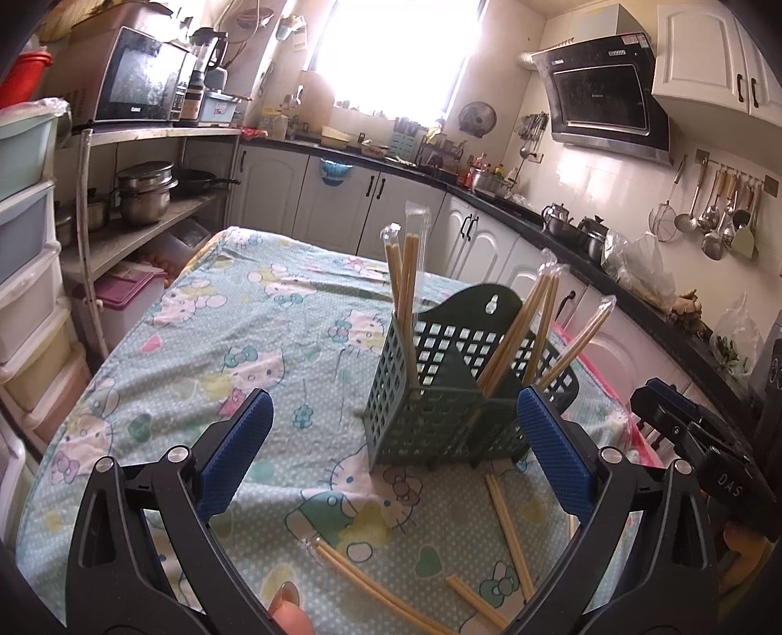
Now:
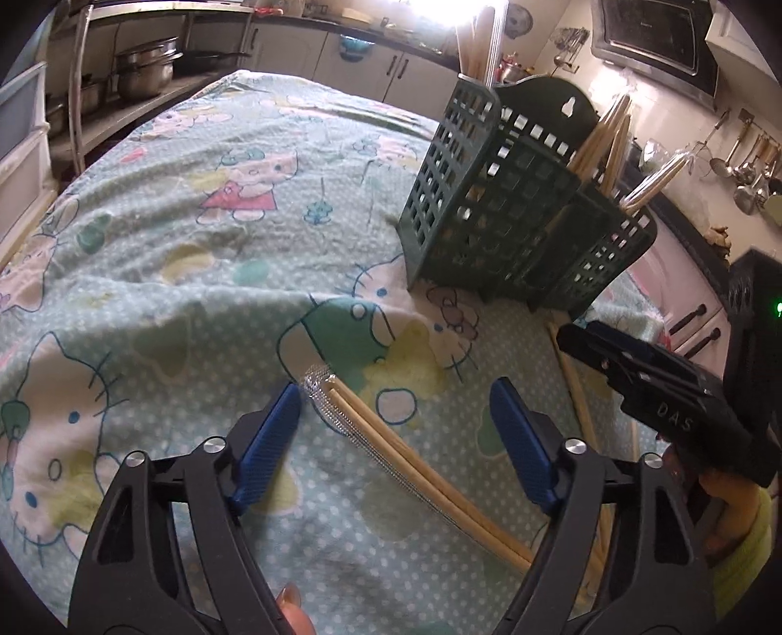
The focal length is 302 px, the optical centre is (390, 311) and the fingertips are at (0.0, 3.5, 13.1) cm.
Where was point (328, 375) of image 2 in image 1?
[316, 537]
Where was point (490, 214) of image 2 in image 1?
[418, 427]
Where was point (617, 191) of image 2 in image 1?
[546, 354]
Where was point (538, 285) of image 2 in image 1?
[474, 451]
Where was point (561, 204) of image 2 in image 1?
[474, 410]
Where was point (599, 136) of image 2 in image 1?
[522, 320]
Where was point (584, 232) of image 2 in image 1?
[502, 417]
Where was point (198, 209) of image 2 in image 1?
[216, 417]
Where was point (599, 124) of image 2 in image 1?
[523, 307]
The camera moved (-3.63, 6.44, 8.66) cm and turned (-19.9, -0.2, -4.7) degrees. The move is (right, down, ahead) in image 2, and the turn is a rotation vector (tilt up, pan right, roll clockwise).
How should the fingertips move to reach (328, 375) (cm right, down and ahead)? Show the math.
Match in image 1: (316, 537)
Lens distortion: too large to triangulate
Estimated depth ≈ 13.0 cm
Right of the camera = (x − centre x) × depth ÷ focal length = (328 − 390) × 13.0 ÷ 302 = -2.7 cm
Down from the camera = (y − centre y) × depth ÷ focal length = (375 − 311) × 13.0 ÷ 302 = 2.8 cm
Offset = (right, down, depth) − fingertips = (-2.7, 2.8, 13.0) − (0.0, 3.5, 13.1) = (-2.7, -0.7, -0.1) cm
Between the fingers? maybe
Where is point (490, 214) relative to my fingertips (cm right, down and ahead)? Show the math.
Match in image 1: (418, 427)
Lens distortion: too large to triangulate
Estimated depth ≈ 15.1 cm
Right of the camera ≈ 5.4 cm
Down from the camera ≈ -5.3 cm
Offset = (right, down, depth) − fingertips = (5.4, -5.3, 15.1) − (0.0, 3.5, 13.1) = (5.4, -8.8, 2.0) cm
Between the fingers? no
